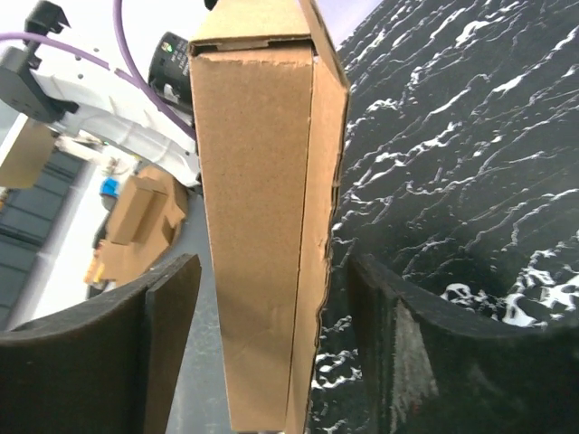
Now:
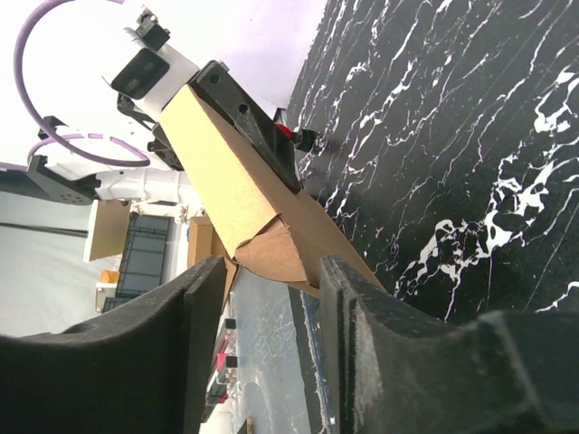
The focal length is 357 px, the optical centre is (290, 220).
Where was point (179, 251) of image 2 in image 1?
[82, 201]
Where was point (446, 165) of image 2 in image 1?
[472, 234]
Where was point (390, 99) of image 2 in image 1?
[420, 148]
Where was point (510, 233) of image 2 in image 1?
[532, 319]
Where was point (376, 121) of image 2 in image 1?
[398, 163]
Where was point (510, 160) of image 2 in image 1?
[546, 254]
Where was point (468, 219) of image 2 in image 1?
[487, 291]
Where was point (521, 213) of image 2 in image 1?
[547, 305]
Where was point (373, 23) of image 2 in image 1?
[414, 68]
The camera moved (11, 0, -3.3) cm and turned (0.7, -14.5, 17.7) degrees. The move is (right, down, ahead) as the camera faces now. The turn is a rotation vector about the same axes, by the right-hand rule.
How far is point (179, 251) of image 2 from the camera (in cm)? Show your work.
Same point in image 1: (82, 201)
Lens distortion: small
Without the rotation = (82, 201) rotated by (-0.7, 14.5, -17.7) degrees = (192, 252)
Shift in x = 192 - 179 = 13 px
Pixels from centre = 192 - 290 = -98 px
Depth = (focal length * move right - pixels from centre * move ahead) / shift = (357 * 11 - (-98) * (-3.3)) / 13 = (3927 - 323.4) / 13 = 3603.6 / 13 = 277.2 cm
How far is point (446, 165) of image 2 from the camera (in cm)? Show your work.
Same point in image 1: (472, 234)
Lens distortion: small
Without the rotation = (472, 234) rotated by (-0.7, 14.5, -17.7) degrees = (599, 159)
Shift in x = 599 - 446 = 153 px
Pixels from centre = 599 - 290 = 309 px
Depth = (focal length * move right - pixels from centre * move ahead) / shift = (357 * 11 - 309 * (-3.3)) / 153 = (3927 - (-1019.7)) / 153 = 4946.7 / 153 = 32.3 cm
